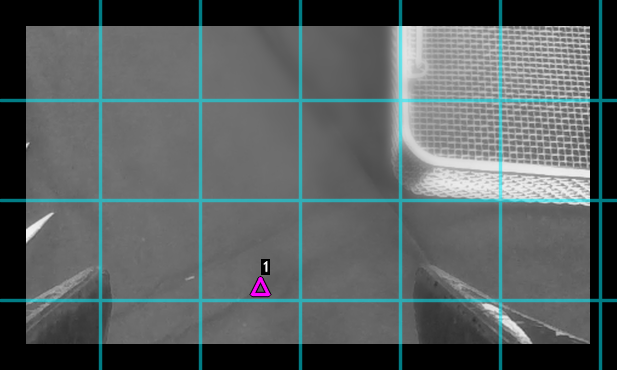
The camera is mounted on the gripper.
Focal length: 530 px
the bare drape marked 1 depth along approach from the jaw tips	11.4 cm.
